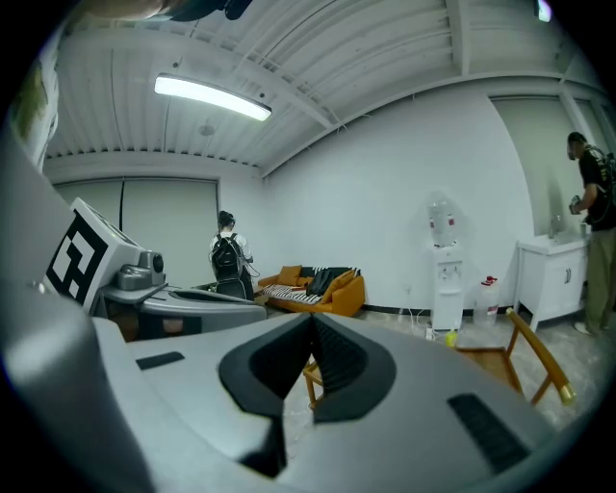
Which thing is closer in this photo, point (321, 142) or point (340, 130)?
point (340, 130)

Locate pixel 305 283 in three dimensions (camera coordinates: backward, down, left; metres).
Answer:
(-2.226, 0.631, 0.105)

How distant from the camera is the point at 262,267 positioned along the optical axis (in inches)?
112.36

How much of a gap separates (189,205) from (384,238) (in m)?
3.165

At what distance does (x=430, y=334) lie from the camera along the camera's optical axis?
3.409ft

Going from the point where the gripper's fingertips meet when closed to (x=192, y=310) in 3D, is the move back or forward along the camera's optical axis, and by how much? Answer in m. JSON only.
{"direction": "back", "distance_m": 0.026}

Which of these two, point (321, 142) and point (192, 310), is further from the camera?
point (321, 142)

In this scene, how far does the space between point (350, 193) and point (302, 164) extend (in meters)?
1.121

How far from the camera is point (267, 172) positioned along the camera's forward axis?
2.879 meters

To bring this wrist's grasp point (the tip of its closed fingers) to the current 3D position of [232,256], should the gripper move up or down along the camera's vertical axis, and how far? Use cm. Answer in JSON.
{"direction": "down", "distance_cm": 7.0}

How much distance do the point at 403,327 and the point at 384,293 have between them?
502 millimetres

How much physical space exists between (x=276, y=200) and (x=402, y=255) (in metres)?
2.476

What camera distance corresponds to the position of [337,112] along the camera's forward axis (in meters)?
1.627

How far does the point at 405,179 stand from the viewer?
4.598 ft

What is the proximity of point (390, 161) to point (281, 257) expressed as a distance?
2515 mm

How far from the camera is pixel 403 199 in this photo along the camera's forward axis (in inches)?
57.07

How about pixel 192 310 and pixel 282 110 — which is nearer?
pixel 192 310

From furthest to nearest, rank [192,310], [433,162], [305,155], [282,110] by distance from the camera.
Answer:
[305,155] > [282,110] > [433,162] > [192,310]

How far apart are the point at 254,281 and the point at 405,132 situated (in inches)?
131.11

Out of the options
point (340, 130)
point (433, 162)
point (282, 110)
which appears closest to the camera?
point (433, 162)

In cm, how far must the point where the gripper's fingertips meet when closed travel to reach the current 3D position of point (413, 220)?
175.1

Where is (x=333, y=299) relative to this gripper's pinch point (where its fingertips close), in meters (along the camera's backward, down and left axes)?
(-1.327, 0.532, -0.227)

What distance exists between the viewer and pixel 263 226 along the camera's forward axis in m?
2.974

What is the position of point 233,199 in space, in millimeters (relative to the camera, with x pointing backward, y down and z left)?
(-2546, -848, 1530)

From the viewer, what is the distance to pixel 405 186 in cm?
141.4

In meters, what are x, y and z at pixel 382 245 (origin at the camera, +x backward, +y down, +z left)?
(-1.679, 0.020, -0.865)

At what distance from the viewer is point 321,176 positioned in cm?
214.9
